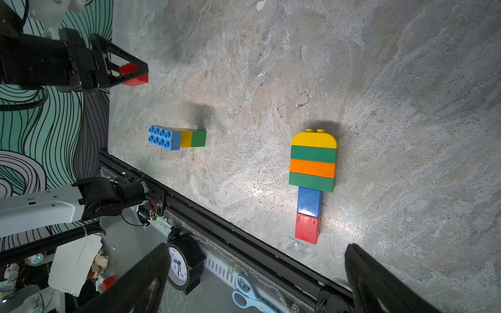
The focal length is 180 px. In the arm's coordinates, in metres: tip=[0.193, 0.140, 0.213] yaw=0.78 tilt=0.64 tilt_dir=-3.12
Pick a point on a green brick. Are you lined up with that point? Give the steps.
Green brick: pixel (317, 183)
Going straight down, the gripper lands at: (316, 188)
Gap right in the picture ≈ 0.000 m
Gap up in the picture ≈ 0.007 m
Picture right, in the arm's axes = (cos(yaw), sin(yaw)) = (cos(0.78), sin(0.78)) = (0.711, 0.703)
Picture up, in the arm's axes = (-sin(yaw), cos(yaw)) = (-0.703, 0.711)
Move = gap right * picture right + gap up * picture up = 0.000 * (0.711, 0.703) + 0.007 * (-0.703, 0.711) = (-0.005, 0.005) m
Goal = tip + move = (0.193, 0.140) + (-0.005, 0.005) = (0.188, 0.145) m
Length of the move = sqrt((-0.005)^2 + 0.005^2) = 0.007 m
Lined up (within 0.02 m)? 0.007 < 0.02, so yes
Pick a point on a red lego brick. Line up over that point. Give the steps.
Red lego brick: pixel (306, 223)
Going straight down, the gripper lands at: (316, 188)
Gap right in the picture ≈ -0.014 m
Gap up in the picture ≈ -0.051 m
Picture right, in the arm's axes = (cos(yaw), sin(yaw)) = (cos(0.78), sin(0.78)) = (0.711, 0.703)
Picture up, in the arm's axes = (-sin(yaw), cos(yaw)) = (-0.703, 0.711)
Move = gap right * picture right + gap up * picture up = -0.014 * (0.711, 0.703) + (-0.051) * (-0.703, 0.711) = (0.026, -0.046) m
Goal = tip + move = (0.193, 0.140) + (0.026, -0.046) = (0.219, 0.094) m
Length of the move = sqrt(0.026^2 + (-0.046)^2) = 0.053 m
Already lined up (within 0.02 m)? 0.053 >= 0.02, so no
